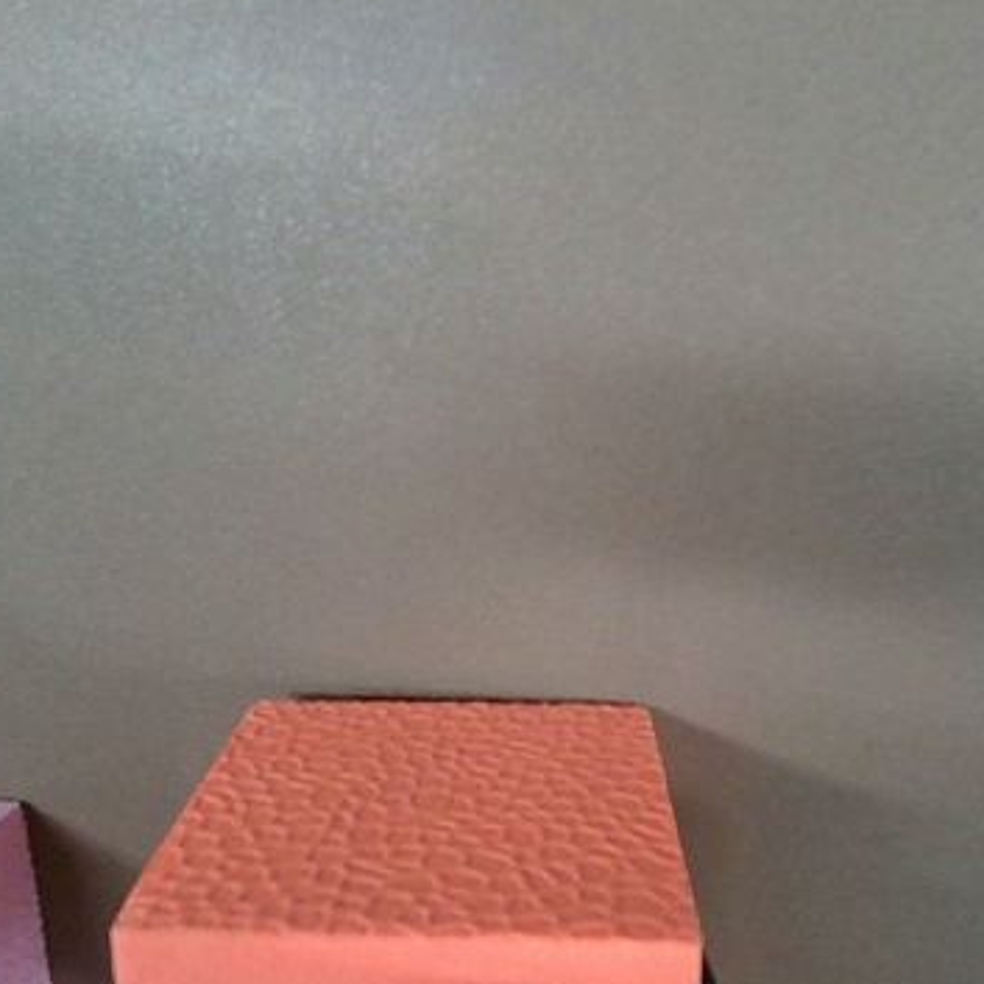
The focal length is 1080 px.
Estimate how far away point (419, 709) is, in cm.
16.2
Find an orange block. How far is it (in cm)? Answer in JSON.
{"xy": [408, 949], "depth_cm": 10.7}
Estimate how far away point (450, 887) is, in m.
0.12
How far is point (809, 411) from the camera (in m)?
0.15
